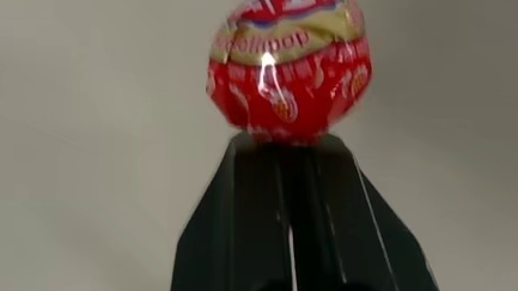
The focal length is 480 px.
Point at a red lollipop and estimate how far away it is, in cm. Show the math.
Pixel: (290, 59)
Edge pixels: (235, 9), (346, 110)
Span in the image = sqrt((346 - 235)^2 + (110 - 9)^2) = 150 px
Actual span: about 2.6 cm
Depth = focal length * actual span / span in the image = 480 * 2.6 / 150 = 8.3 cm
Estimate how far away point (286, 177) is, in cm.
7.7
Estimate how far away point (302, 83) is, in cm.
7.6
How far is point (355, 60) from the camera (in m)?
0.078
